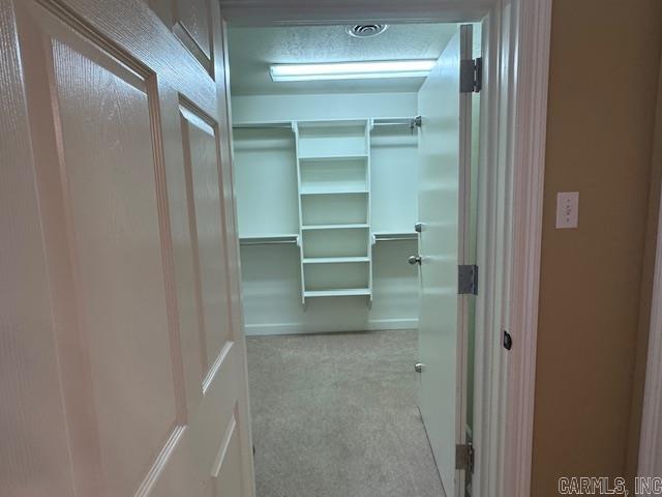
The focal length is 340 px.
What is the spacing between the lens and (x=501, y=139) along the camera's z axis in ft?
3.63

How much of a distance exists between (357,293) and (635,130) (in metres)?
2.53

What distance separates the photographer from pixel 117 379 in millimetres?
427

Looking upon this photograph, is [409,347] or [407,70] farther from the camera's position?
[409,347]

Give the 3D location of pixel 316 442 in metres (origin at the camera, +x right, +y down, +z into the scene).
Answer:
(-0.09, 1.14, 2.00)

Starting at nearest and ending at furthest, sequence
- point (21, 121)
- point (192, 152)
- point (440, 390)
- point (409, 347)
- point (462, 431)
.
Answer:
point (21, 121), point (192, 152), point (462, 431), point (440, 390), point (409, 347)

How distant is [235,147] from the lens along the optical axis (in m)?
3.22

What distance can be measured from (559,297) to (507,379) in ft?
1.03

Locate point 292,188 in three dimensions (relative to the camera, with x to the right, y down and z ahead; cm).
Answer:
(-38, -59, 337)

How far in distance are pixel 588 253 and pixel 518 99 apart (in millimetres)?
528

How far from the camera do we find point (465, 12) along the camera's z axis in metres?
1.12

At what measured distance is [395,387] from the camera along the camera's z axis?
2551mm

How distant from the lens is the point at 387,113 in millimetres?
3227

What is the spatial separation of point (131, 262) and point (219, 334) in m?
0.45

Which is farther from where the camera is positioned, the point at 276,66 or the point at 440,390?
the point at 276,66

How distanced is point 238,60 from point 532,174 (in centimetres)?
215

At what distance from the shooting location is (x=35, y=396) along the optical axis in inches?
11.9

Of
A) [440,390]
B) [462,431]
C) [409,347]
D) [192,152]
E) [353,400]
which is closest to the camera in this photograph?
[192,152]

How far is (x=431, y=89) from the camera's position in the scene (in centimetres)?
168

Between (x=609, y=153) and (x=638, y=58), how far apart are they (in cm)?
28

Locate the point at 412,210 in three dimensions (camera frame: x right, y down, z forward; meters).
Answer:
(0.82, -0.38, 3.43)

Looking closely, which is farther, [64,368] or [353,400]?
[353,400]

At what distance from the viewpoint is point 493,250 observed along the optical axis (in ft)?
3.87
